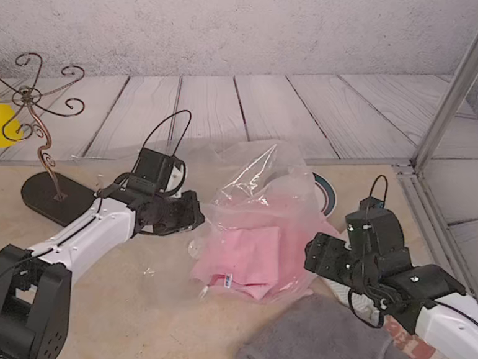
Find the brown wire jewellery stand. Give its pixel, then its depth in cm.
(28, 95), 92.0 cm
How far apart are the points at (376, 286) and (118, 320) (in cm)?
53.2
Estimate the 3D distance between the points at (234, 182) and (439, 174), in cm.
59.9
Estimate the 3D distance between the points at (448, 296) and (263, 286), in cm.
38.4
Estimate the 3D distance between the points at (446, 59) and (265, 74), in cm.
40.0
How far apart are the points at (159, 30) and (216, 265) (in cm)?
51.6
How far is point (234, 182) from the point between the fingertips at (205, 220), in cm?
10.8
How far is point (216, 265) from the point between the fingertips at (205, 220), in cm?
12.3
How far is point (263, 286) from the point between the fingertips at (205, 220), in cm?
17.1
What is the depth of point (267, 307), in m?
0.962
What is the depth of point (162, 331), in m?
0.935
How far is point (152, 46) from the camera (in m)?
1.031
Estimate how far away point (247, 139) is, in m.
1.220
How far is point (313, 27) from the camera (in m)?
0.995
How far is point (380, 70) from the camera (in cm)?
107.2
